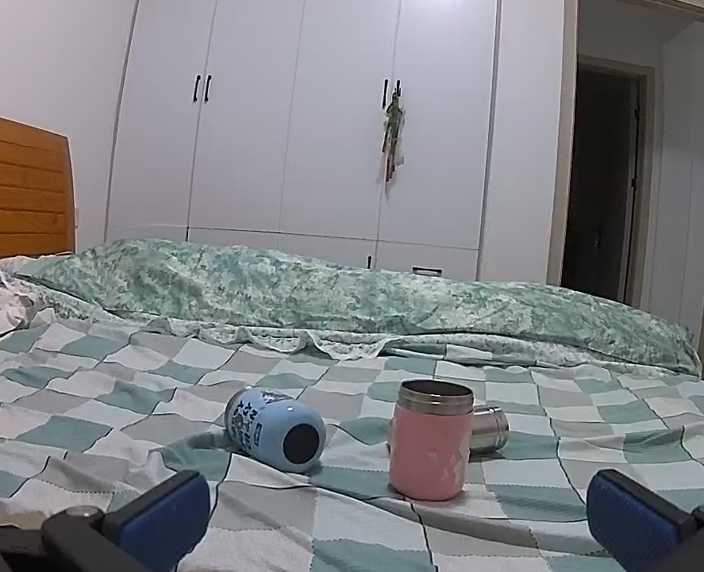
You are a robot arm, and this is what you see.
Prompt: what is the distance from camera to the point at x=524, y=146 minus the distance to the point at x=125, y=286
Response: about 0.97 metres

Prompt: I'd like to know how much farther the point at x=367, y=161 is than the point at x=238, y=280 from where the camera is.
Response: about 1.00 metres

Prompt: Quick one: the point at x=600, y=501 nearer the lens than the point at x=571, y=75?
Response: yes

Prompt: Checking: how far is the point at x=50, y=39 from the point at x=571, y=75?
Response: about 2.19 metres

